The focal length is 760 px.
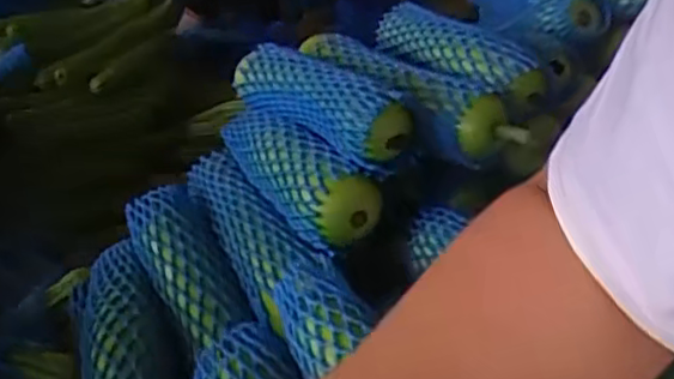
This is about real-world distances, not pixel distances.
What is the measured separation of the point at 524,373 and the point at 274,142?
43.3 centimetres

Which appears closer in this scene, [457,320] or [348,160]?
[457,320]

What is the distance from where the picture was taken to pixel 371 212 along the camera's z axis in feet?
2.026

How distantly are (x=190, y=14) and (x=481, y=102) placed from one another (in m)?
1.544

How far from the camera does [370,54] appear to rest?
72.1 centimetres

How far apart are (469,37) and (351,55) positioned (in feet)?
0.377

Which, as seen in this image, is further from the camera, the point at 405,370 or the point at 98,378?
the point at 98,378

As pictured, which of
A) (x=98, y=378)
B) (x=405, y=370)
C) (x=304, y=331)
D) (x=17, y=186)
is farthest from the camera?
(x=17, y=186)

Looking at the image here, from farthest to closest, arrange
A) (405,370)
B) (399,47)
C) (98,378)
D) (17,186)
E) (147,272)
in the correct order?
(17,186), (399,47), (147,272), (98,378), (405,370)

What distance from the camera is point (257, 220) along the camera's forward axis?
25.86 inches

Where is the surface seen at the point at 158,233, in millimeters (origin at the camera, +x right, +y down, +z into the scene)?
(-155, 38, 669)

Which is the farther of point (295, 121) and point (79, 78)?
point (79, 78)

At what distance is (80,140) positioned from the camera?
128.4 centimetres

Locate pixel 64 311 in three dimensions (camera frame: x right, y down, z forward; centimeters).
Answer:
(-26.3, 11.7, 74.6)

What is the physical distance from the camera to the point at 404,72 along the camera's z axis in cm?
66.7

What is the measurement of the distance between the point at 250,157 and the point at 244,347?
0.226m

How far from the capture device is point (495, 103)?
0.600m

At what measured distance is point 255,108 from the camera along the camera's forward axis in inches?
28.55

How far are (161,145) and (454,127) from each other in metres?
0.777

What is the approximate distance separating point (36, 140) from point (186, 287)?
2.400ft

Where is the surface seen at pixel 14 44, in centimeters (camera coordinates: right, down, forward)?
(-55.2, -24.8, 133.4)

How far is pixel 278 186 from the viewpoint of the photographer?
25.41 inches

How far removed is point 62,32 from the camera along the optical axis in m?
1.370
